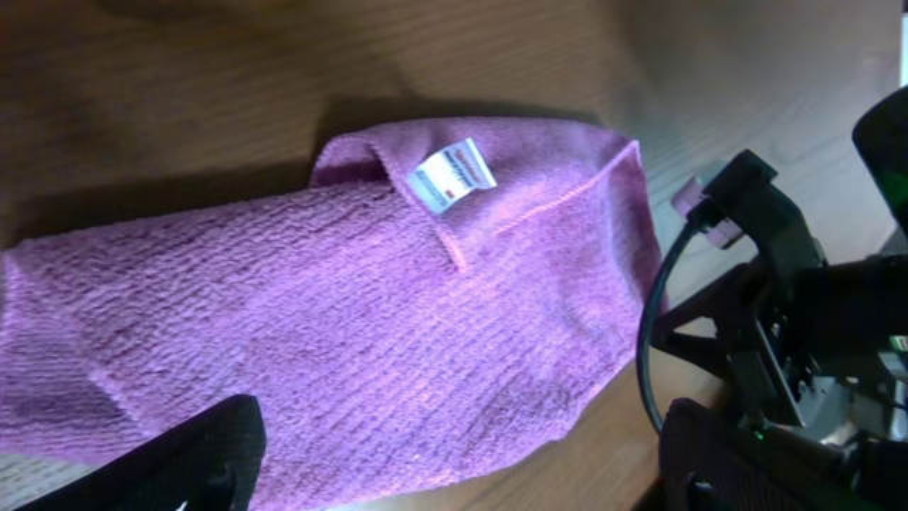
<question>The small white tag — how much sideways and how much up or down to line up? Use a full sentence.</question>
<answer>0.0 inches to the right and 0.9 inches up should do it.</answer>
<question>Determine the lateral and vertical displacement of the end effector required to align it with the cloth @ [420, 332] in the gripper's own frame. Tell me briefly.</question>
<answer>Move 0.6 inches to the left and 1.8 inches down.</answer>
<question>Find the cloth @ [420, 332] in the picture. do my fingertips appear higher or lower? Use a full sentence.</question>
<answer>The fingertips are lower in the picture.</answer>
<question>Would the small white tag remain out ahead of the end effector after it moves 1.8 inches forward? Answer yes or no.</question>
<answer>yes</answer>
